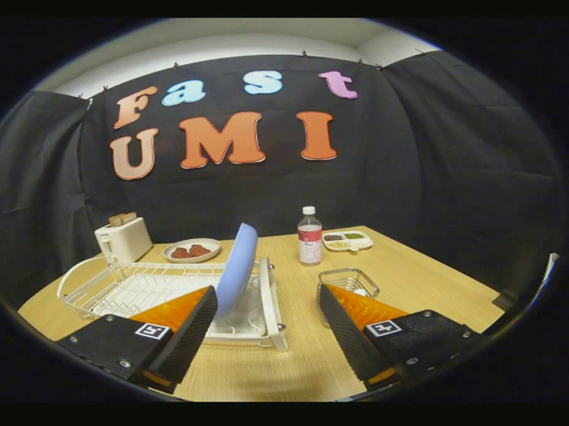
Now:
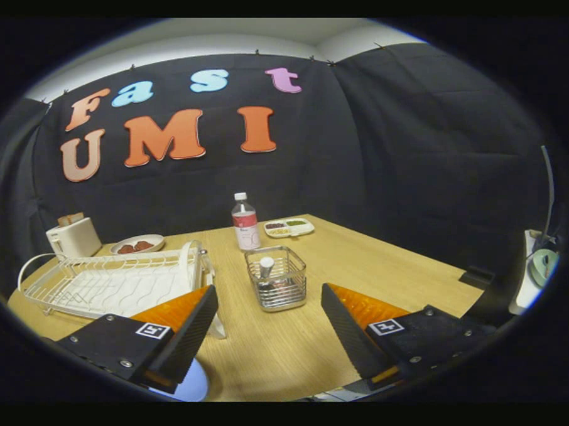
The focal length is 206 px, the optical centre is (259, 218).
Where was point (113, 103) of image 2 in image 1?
[163, 102]
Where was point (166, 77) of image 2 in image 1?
[217, 77]
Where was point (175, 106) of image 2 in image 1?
[231, 108]
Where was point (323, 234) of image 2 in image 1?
[381, 249]
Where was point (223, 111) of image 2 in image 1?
[282, 116]
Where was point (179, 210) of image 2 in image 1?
[237, 214]
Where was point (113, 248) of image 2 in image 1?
[166, 251]
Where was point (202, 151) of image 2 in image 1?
[262, 156]
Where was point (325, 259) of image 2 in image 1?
[382, 276]
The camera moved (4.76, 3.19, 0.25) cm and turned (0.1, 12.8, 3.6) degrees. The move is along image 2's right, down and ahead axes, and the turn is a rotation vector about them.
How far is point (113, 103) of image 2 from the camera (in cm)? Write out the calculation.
In image 1: (163, 102)
Lens distortion: too large to triangulate
Estimated depth ≈ 57.0 cm
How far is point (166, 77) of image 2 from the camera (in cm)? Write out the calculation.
In image 1: (217, 77)
Lens distortion: too large to triangulate
Estimated depth ≈ 59.9 cm
